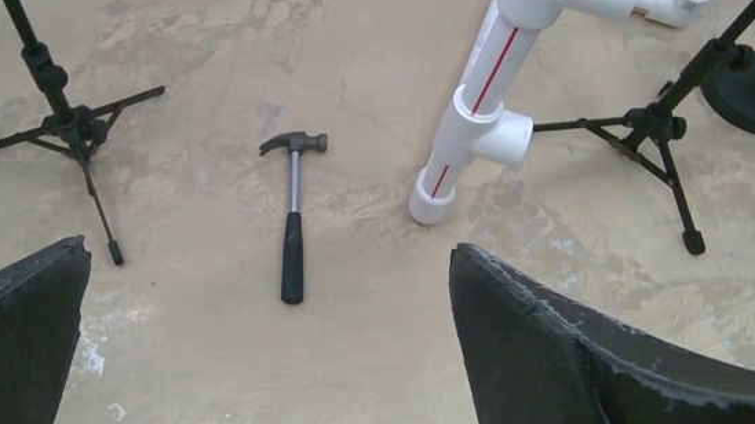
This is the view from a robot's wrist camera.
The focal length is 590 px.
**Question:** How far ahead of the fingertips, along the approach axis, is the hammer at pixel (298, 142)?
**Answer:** 30.4 cm forward.

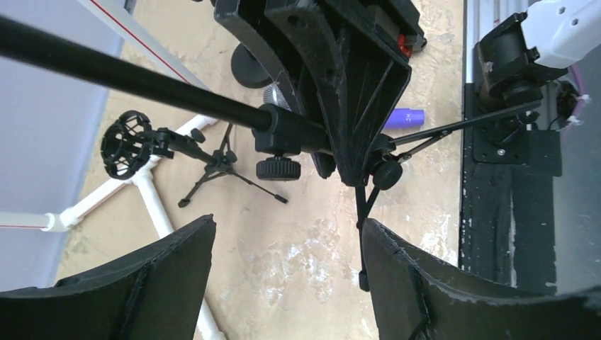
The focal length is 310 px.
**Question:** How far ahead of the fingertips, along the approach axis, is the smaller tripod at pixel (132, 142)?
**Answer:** 20.9 cm forward.

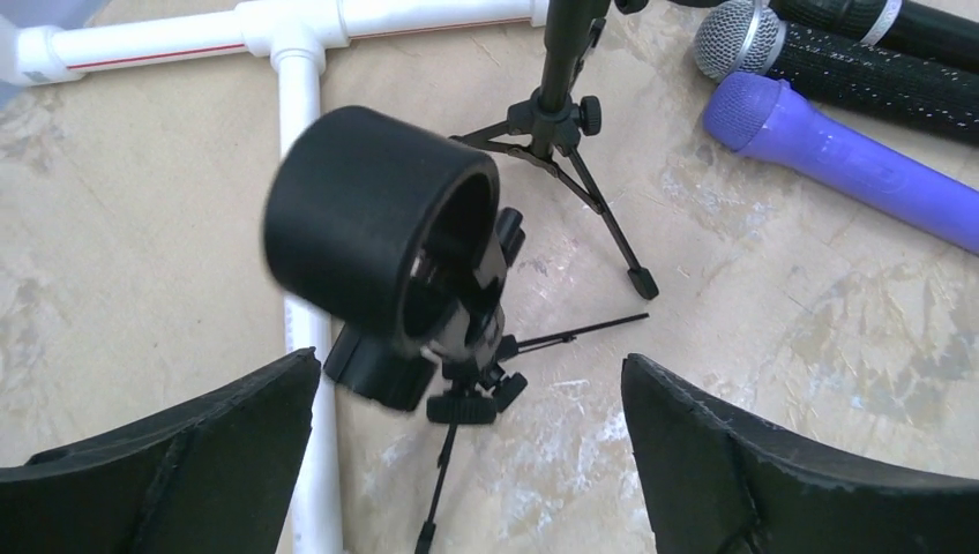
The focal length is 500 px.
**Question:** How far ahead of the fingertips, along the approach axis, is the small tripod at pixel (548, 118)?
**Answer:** 15.8 cm forward.

